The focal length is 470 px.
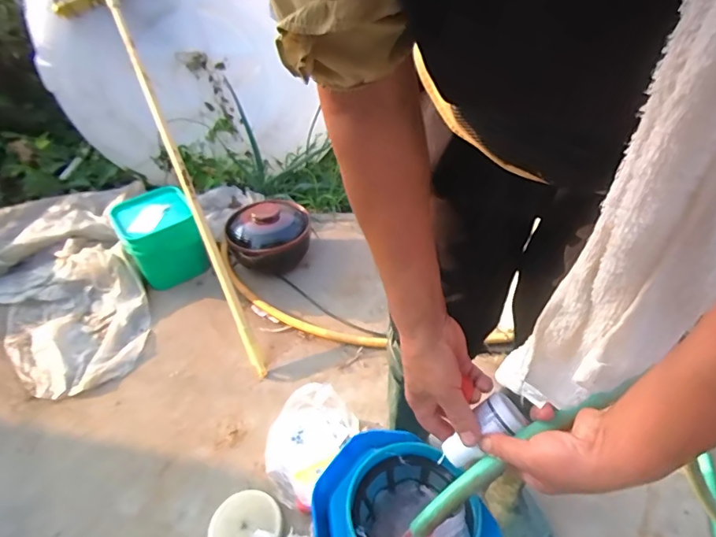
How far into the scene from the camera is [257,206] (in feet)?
4.736

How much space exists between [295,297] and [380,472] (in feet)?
2.846

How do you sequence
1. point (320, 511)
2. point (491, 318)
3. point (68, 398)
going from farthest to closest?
point (68, 398) > point (491, 318) > point (320, 511)

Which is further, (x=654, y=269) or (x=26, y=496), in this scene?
(x=26, y=496)

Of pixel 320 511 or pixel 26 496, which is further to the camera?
pixel 26 496

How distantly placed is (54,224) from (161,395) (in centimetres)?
81.2

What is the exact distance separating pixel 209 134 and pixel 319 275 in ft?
2.414

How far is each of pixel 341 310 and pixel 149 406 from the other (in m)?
0.526

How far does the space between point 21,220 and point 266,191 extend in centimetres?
80.8

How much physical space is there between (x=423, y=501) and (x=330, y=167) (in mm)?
1450

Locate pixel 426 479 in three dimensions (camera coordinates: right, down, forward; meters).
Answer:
(0.075, 0.231, 0.511)

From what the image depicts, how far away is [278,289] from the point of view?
136.6cm

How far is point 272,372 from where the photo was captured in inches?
45.35

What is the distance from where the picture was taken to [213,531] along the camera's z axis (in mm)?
856

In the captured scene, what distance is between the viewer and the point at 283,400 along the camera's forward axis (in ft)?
3.569

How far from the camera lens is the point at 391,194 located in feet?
1.250

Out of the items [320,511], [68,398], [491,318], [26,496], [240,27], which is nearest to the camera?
[320,511]

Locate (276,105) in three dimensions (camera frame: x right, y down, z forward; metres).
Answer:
(-0.268, -0.538, 1.549)

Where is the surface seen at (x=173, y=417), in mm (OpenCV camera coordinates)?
(-429, 347, 1090)

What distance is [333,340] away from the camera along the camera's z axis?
121.6cm

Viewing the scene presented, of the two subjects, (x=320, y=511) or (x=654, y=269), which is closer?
(x=654, y=269)

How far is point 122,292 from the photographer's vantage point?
133.2 cm

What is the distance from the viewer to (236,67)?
1684 mm
